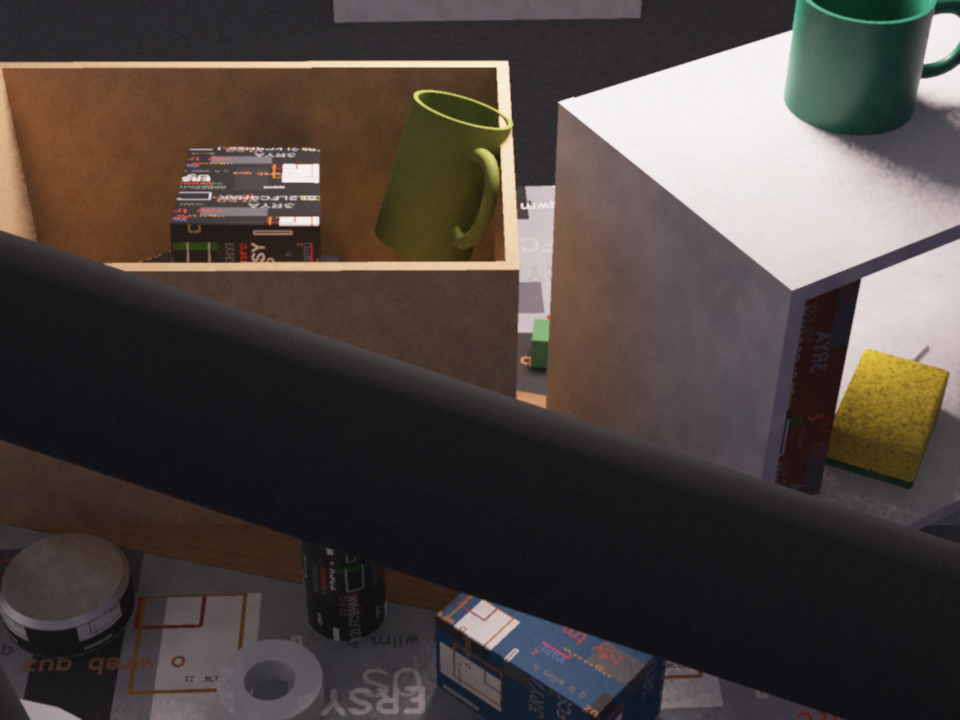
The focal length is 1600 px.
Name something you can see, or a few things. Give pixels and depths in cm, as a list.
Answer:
- sponge (887, 418): 113.6 cm
- mug (443, 178): 108.5 cm

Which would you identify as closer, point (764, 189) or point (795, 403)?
point (764, 189)

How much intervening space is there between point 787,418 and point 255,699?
1.293ft

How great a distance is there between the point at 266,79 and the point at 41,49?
7.286 ft

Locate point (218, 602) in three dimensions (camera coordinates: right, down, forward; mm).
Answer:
(-174, 162, 1066)

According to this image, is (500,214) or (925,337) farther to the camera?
(925,337)

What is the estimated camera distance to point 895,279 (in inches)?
52.22

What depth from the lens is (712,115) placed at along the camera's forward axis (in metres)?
1.026

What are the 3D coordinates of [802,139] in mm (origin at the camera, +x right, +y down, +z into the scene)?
(203, -139, 1005)

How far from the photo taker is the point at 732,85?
3.465ft

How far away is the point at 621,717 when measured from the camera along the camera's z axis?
3.090ft

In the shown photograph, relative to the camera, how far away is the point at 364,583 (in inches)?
39.54

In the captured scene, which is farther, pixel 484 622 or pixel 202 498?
pixel 484 622

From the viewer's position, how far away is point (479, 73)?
1180 millimetres

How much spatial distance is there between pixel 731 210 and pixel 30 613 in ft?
1.653

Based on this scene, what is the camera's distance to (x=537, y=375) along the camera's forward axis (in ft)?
4.096

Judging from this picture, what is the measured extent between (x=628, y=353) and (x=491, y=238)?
9.66 inches

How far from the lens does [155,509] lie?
1.110 meters
